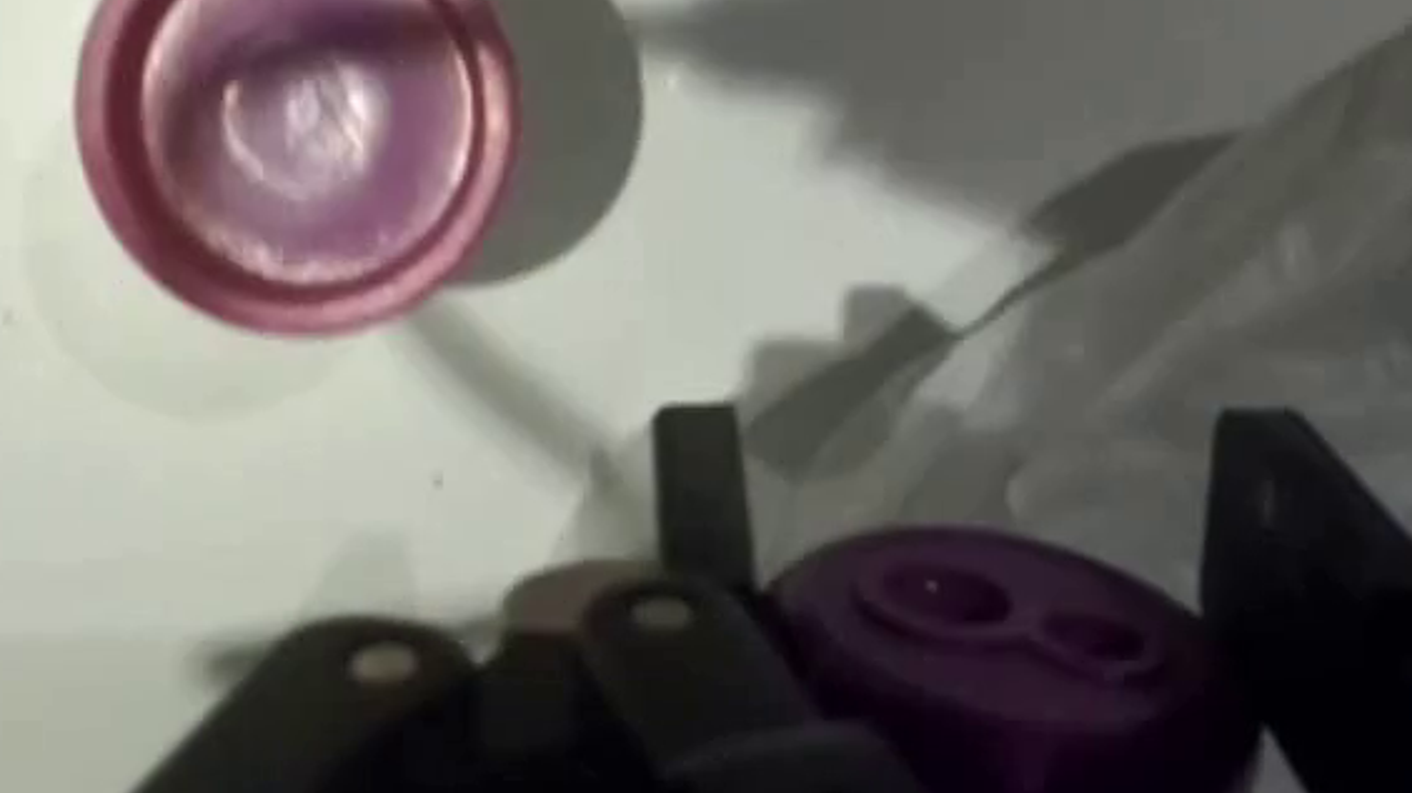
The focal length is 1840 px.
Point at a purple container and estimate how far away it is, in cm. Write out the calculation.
Position in the image: (294, 81)
Edges: (76, 111), (514, 111)
Size in the image = 514 − 76 = 438 px
Real size ≈ 5.0 cm
Distance from the camera = focal length × real size / size in the image = 1840 × 5.0 / 438 = 21.0 cm
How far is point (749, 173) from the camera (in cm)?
26.4
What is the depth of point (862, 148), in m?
0.263
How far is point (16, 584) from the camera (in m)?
0.271
